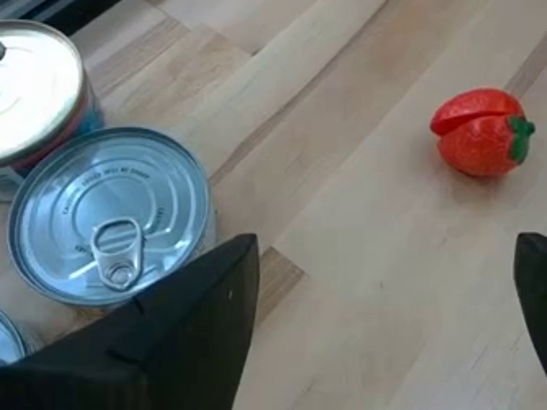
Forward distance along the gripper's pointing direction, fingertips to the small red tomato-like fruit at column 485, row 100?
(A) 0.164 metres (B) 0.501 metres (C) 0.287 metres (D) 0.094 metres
(A) 0.164 metres
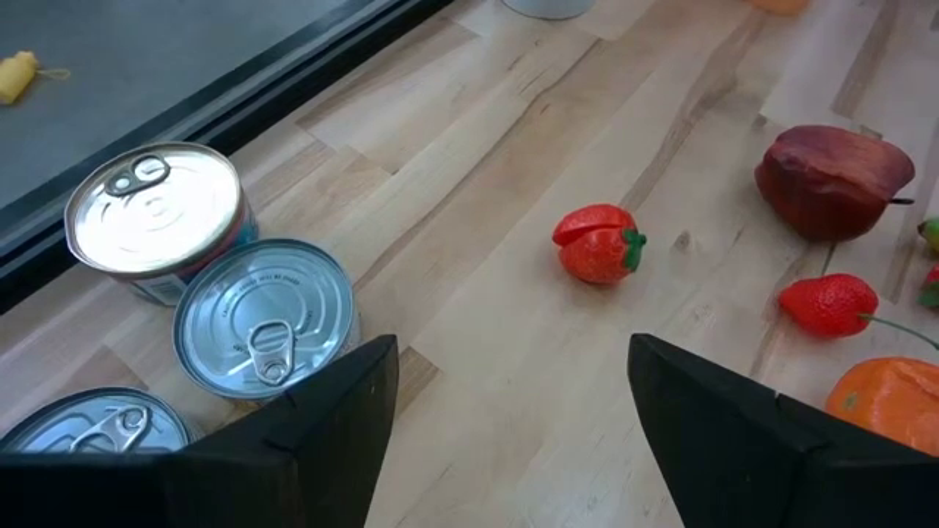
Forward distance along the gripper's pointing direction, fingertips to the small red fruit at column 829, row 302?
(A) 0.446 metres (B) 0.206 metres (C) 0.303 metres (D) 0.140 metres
(D) 0.140 metres
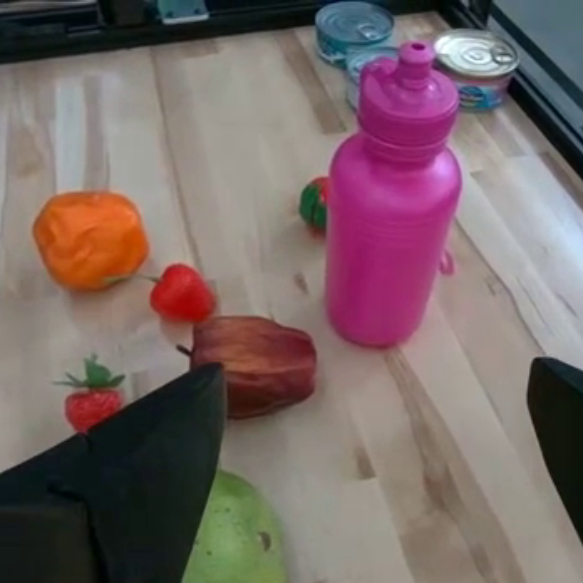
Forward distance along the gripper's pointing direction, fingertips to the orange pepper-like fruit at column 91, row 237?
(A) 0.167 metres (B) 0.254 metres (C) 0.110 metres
(B) 0.254 metres
